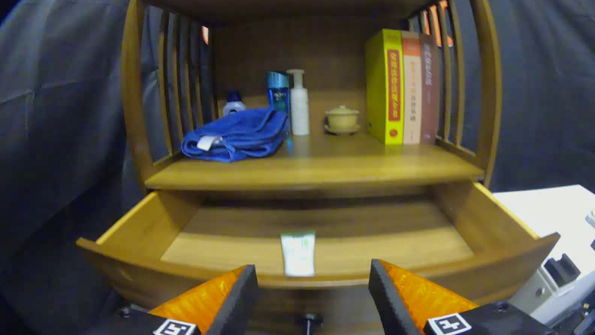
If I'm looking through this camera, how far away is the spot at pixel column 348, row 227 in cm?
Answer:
43.1 cm
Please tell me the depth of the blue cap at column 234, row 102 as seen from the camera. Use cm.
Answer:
67.0 cm
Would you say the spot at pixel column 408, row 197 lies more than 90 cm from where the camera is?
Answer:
no
